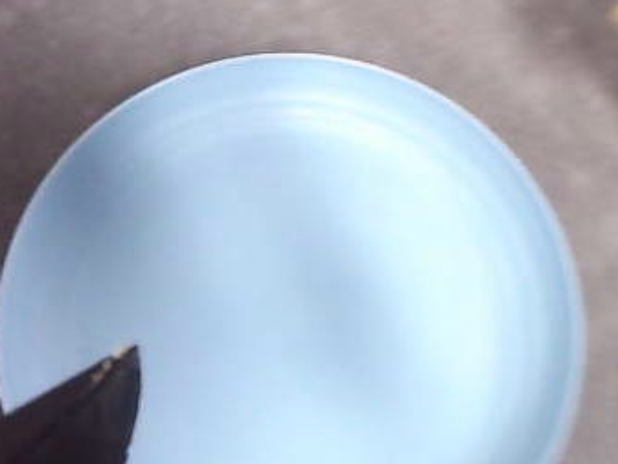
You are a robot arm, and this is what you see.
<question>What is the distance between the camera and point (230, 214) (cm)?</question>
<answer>31.9</answer>
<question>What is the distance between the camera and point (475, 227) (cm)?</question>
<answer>32.6</answer>
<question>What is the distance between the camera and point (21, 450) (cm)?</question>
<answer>10.0</answer>
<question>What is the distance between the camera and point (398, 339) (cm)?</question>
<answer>31.1</answer>
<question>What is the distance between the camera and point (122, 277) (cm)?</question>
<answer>30.6</answer>
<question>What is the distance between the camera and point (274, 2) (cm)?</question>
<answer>35.7</answer>
